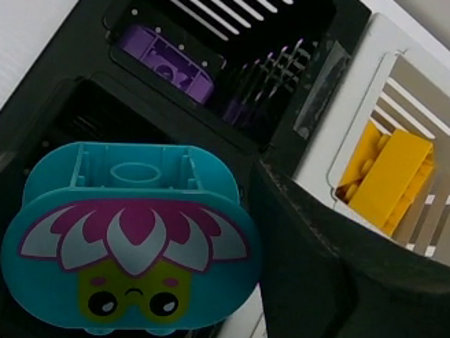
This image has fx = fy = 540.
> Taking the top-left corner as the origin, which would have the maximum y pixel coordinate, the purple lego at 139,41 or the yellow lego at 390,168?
the yellow lego
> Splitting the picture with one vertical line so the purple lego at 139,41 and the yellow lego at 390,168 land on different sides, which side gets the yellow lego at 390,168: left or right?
right
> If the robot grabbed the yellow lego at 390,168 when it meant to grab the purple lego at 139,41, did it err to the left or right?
right
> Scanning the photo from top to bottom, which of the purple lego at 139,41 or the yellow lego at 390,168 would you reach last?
the yellow lego
